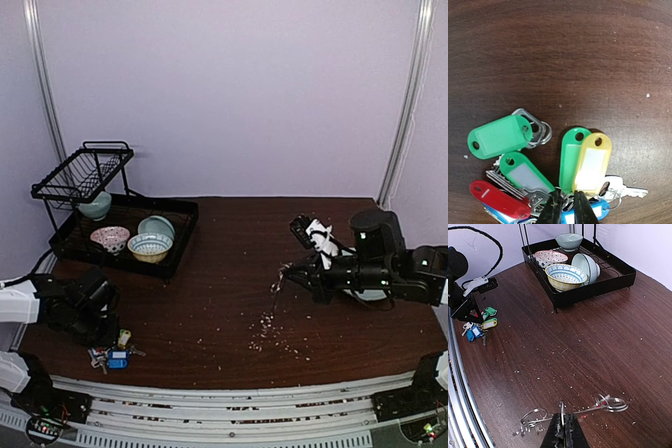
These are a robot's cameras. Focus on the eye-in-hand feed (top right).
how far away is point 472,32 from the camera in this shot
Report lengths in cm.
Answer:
Around 9 centimeters.
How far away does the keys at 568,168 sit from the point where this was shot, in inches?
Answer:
About 4 inches from the camera.
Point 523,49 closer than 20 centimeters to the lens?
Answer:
Yes
